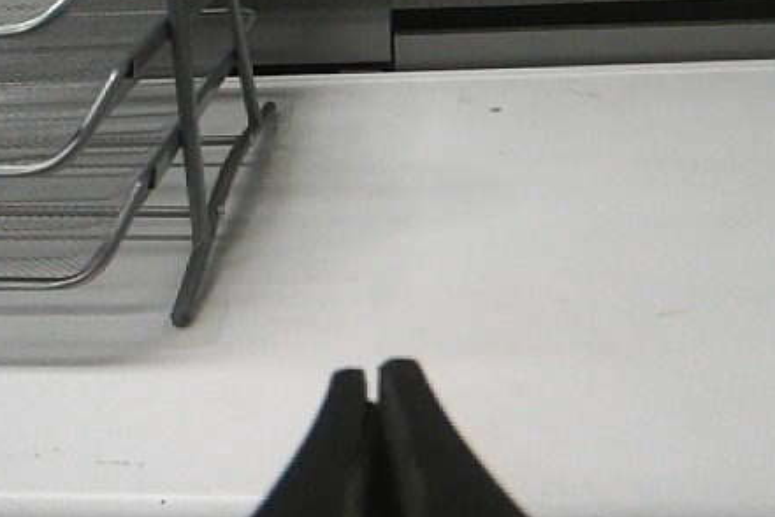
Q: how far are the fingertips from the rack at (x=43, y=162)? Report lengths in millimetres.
301
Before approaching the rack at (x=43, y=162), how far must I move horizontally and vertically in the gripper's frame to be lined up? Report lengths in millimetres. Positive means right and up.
[-145, -48]
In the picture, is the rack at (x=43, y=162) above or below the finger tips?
above
